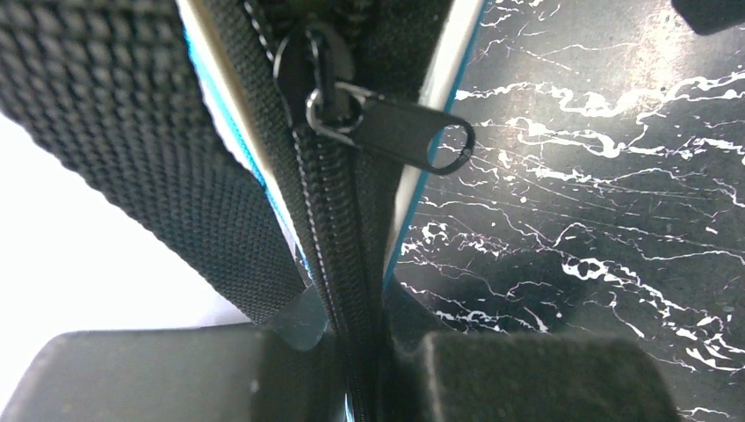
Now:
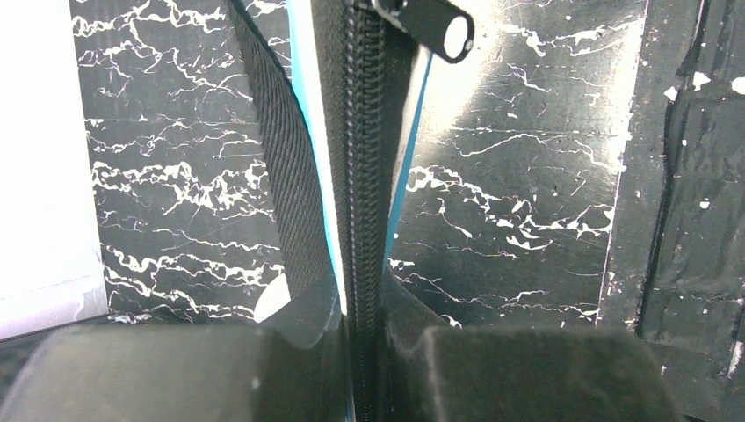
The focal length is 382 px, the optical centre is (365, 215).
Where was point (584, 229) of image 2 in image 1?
out of view
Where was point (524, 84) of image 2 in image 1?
[731, 202]
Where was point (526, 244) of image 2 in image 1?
[711, 362]
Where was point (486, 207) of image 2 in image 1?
[665, 313]
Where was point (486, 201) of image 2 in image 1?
[666, 307]
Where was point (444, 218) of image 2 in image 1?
[614, 312]
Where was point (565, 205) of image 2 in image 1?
out of view
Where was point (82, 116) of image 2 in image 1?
hidden
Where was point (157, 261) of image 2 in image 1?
hidden
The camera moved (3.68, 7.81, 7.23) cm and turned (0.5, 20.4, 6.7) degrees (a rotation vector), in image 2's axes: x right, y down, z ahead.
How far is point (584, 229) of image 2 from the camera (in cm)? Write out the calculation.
In image 1: out of view, so can't triangulate
Depth by eye ≈ 33.5 cm
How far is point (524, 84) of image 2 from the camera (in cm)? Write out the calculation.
In image 1: (731, 202)
Lens distortion: small
With the camera's turn undone = (731, 202) rotated by (-0.5, -20.4, -6.7) degrees = (527, 181)
Parallax in y = 181 - 84 = 97 px
Pixels from centre = 181 - 215 = -34 px
Depth = (focal length * move down - pixels from centre * move ahead) / parallax = (382 * 7.81 - (-34) * 7.23) / 97 = (2983.42 - (-245.82)) / 97 = 3229.24 / 97 = 33.3 cm
